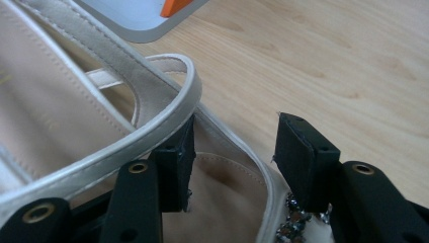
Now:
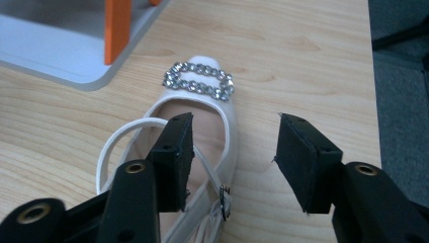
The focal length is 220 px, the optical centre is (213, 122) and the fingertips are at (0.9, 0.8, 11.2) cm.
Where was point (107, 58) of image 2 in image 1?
[166, 9]
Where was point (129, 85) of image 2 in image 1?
[180, 50]
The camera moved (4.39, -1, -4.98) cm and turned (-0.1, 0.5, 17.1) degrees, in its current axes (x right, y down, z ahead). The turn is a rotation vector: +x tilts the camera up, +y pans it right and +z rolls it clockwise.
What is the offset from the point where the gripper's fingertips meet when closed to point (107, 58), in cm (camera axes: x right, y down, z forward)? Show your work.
In image 1: (166, 9)
Lens distortion: small
Without the rotation = (166, 9) rotated by (0.1, -0.5, -17.1) degrees = (133, 27)
Disparity in y = 27 - 58 = -31 px
Pixels from centre = 27 - 122 = -95 px
Depth = (focal length * move down - pixels from centre * move ahead) / disparity = (220 * (-1) - (-95) * (-4.98)) / (-31) = (-220 - 473.1) / (-31) = -693.1 / (-31) = 22.4 cm
Right of the camera = (x - centre x) * depth / focal length = (107 - 213) * 22.4 / 220 = -10.8 cm
Down from the camera = (y - centre y) * depth / focal length = (58 - 122) * 22.4 / 220 = -6.5 cm
Offset = (right, down, depth) - fingertips = (-10.8, -6.5, 22.4) - (0.9, 0.8, 11.2) = (-11.7, -7.3, 11.2) cm
Between the fingers? no
